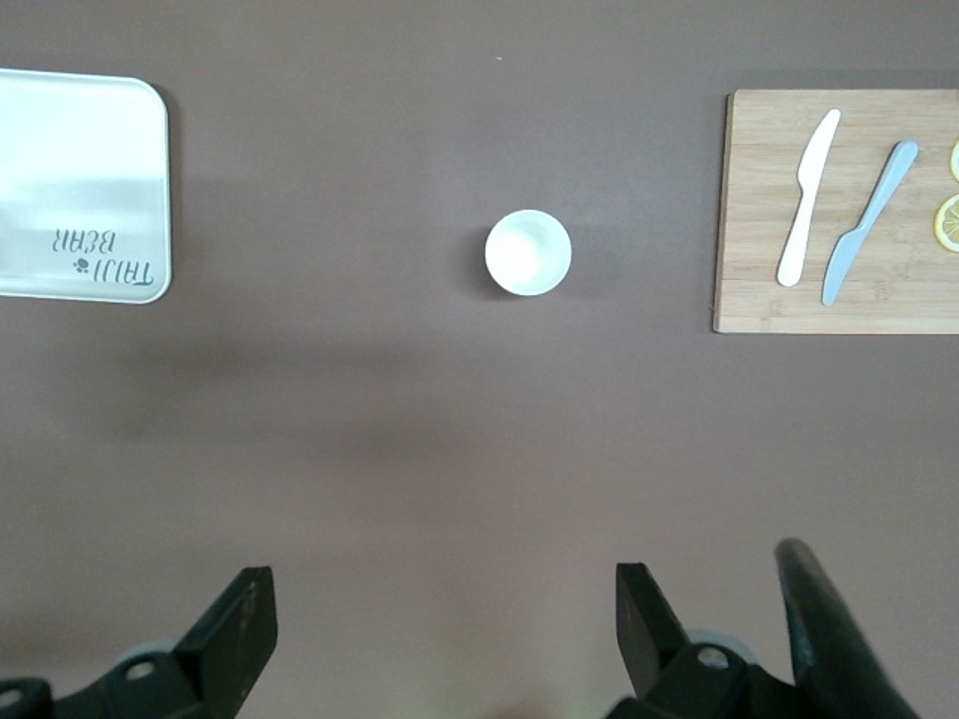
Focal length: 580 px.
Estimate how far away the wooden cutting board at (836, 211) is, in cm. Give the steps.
Actual size ≈ 23.9 cm
Edge pixels: (836, 90), (836, 333)
Apparent size = 333 - 90 = 243 px
Distance = focal length × actual size / apparent size = 580 × 23.9 / 243 = 57.0 cm
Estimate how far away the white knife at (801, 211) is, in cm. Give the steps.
Actual size ≈ 16.9 cm
Edge pixels: (783, 285), (826, 114)
Apparent size = √((826 - 783)² + (285 - 114)²) = 176 px
Distance = focal length × actual size / apparent size = 580 × 16.9 / 176 = 55.7 cm
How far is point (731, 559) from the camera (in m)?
0.650
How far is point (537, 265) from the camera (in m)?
0.541
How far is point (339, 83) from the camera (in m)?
0.572
